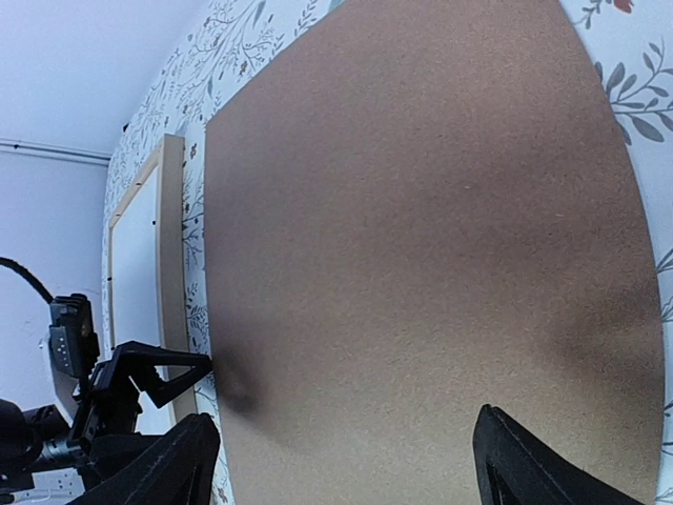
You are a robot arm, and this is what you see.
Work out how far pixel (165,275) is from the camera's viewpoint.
0.319 meters

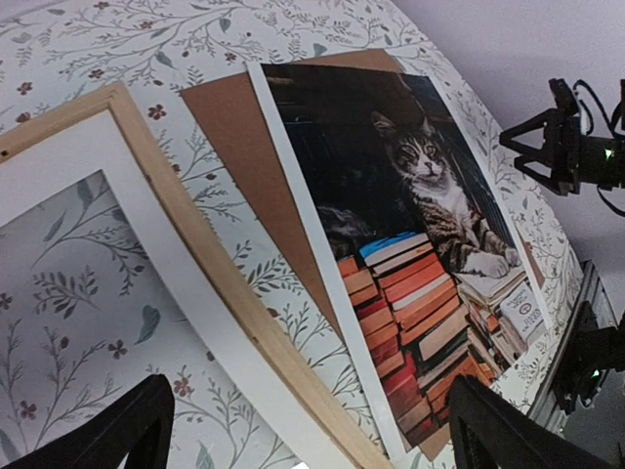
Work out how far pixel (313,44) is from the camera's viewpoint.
0.368 meters

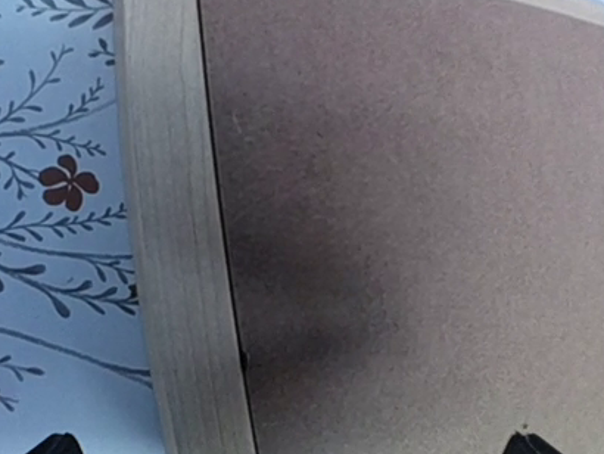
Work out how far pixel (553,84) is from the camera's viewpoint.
0.182 meters

